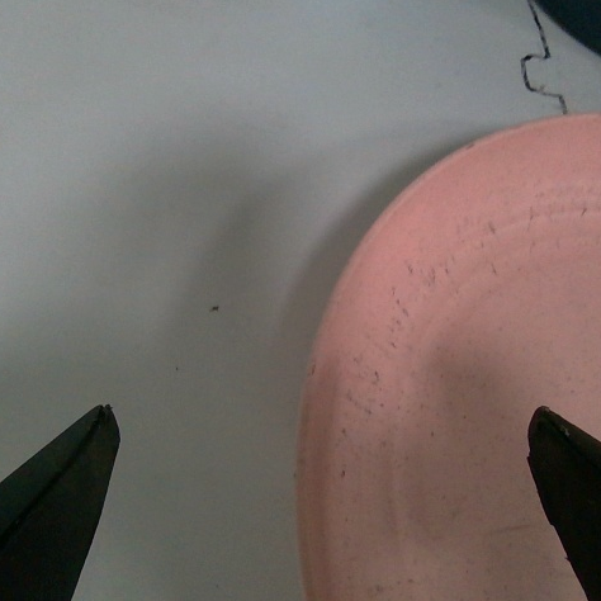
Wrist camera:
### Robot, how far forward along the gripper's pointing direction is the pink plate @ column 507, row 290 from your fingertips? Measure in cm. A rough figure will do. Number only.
7

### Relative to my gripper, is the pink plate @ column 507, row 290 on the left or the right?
right

